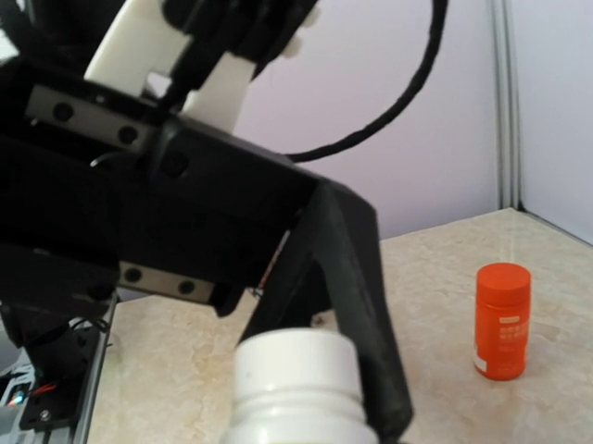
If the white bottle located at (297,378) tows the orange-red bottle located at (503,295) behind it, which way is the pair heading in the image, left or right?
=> Left
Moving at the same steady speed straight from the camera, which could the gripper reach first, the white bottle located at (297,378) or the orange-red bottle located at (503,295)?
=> The white bottle
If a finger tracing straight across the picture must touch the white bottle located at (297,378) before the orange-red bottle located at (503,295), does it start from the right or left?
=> Left
